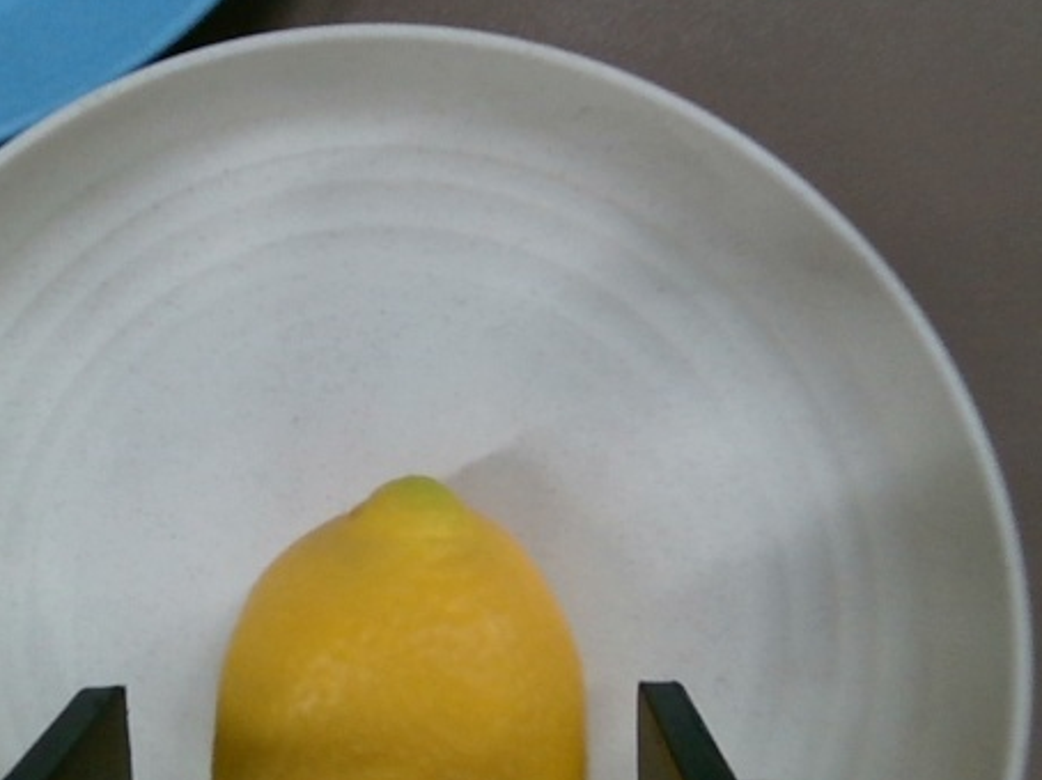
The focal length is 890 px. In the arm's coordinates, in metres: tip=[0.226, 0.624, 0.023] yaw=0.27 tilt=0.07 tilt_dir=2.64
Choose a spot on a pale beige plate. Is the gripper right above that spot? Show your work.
Pale beige plate: at (735, 398)
Where the gripper would land: (383, 700)
Offset right in the picture ≈ 0.067 m
Offset up in the picture ≈ 0.055 m
Picture right, in the arm's axes = (cos(yaw), sin(yaw)) = (cos(0.27), sin(0.27)) = (0.964, 0.267)
Picture up, in the arm's axes = (-sin(yaw), cos(yaw)) = (-0.267, 0.964)
Move = offset right × picture right + offset up × picture up = 0.067 × (0.964, 0.267) + 0.055 × (-0.267, 0.964) = (0.050, 0.071) m
Goal = tip + move = (0.226, 0.624) + (0.050, 0.071) = (0.276, 0.695) m
Distance to move = √(0.050² + 0.071²) = 0.087 m
Lined up (within 0.02 m)? 0.087 ≥ 0.02, so no
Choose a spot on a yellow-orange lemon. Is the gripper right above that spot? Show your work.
Yellow-orange lemon: at (402, 707)
Where the gripper would land: (383, 700)
Offset right in the picture ≈ 0.007 m
Offset up in the picture ≈ 0.016 m
Picture right, in the arm's axes = (cos(yaw), sin(yaw)) = (cos(0.27), sin(0.27)) = (0.964, 0.267)
Picture up, in the arm's axes = (-sin(yaw), cos(yaw)) = (-0.267, 0.964)
Move = offset right × picture right + offset up × picture up = 0.007 × (0.964, 0.267) + 0.016 × (-0.267, 0.964) = (0.002, 0.017) m
Goal = tip + move = (0.226, 0.624) + (0.002, 0.017) = (0.228, 0.641) m
Distance to move = √(0.002² + 0.017²) = 0.017 m
Lined up (within 0.02 m)? 0.017 < 0.02, so yes
